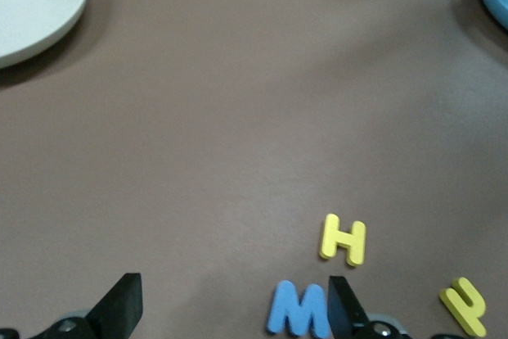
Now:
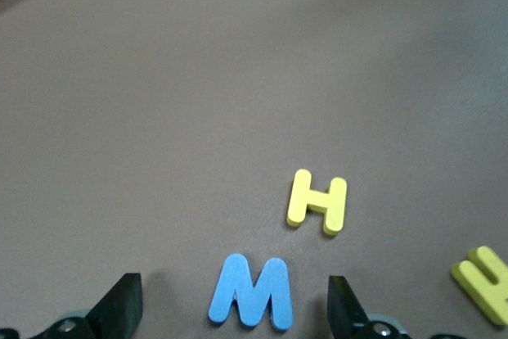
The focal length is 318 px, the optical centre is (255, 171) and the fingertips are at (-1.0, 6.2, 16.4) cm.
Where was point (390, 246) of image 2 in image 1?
[396, 275]
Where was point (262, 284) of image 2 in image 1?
[306, 304]
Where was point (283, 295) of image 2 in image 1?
[321, 312]
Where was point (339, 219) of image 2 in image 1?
[359, 255]
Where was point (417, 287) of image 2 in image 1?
[415, 306]
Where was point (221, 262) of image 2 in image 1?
[273, 285]
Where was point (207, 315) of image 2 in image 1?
[265, 327]
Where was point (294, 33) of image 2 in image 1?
[318, 91]
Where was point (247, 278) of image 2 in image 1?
[294, 299]
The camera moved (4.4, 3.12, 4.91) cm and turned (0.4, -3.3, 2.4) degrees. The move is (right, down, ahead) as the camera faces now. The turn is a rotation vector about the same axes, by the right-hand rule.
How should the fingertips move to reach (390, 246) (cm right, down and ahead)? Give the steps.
Same point in image 1: (396, 275)
Lens distortion: small
Corrected for the turn = (396, 275) rotated by (-0.4, 3.3, -2.4) degrees = (423, 274)
Shift in x = 423 - 390 = 33 px
Pixels from centre = 423 - 255 = 168 px
Depth = (focal length × move right - pixels from centre × move ahead) / shift = (318 × 4.4 - 168 × 4.91) / 33 = (1399.2 - 824.88) / 33 = 574.32 / 33 = 17.4 cm
Right of the camera = (x - centre x) × depth / focal length = (390 - 255) × 17.4 / 318 = 7.4 cm
Down from the camera = (y - centre y) × depth / focal length = (246 - 171) × 17.4 / 318 = 4.1 cm
Offset = (right, down, depth) - fingertips = (7.4, 4.1, 17.4) - (-1.0, 6.2, 16.4) = (8.4, -2.1, 1.0) cm
Between the fingers? no
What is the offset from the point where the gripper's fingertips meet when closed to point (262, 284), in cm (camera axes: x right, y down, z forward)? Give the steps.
Same point in image 1: (306, 304)
Lens distortion: small
Corrected for the turn = (306, 304) rotated by (-0.4, 3.3, -2.4) degrees = (331, 305)
Shift in x = 331 - 262 = 69 px
Pixels from centre = 331 - 255 = 76 px
Depth = (focal length × move right - pixels from centre × move ahead) / shift = (318 × 4.4 - 76 × 4.91) / 69 = (1399.2 - 373.16) / 69 = 1026.04 / 69 = 14.9 cm
Right of the camera = (x - centre x) × depth / focal length = (262 - 255) × 14.9 / 318 = 0.3 cm
Down from the camera = (y - centre y) × depth / focal length = (284 - 171) × 14.9 / 318 = 5.3 cm
Offset = (right, down, depth) - fingertips = (0.3, 5.3, 14.9) - (-1.0, 6.2, 16.4) = (1.3, -0.9, -1.5) cm
Between the fingers? maybe
